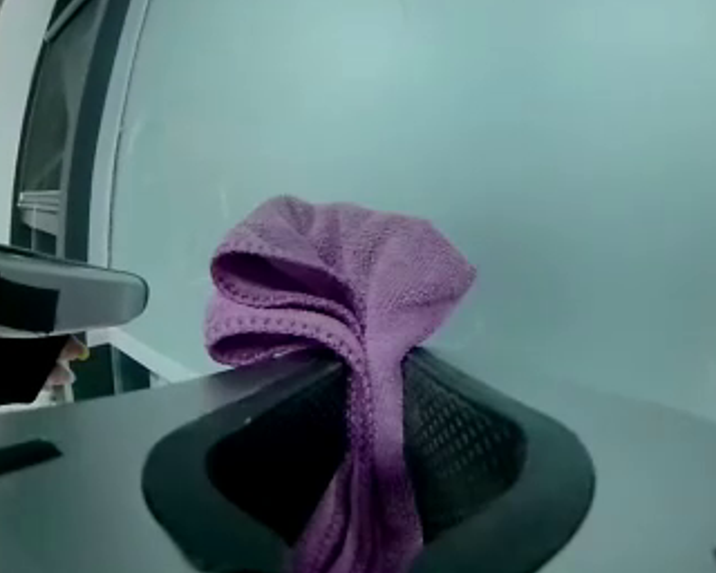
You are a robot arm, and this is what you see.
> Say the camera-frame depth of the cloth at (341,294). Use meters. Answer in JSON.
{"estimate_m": 0.106}
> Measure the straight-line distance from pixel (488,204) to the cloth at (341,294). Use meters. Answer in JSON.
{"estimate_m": 0.292}
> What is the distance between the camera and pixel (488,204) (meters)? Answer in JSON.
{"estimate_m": 0.343}
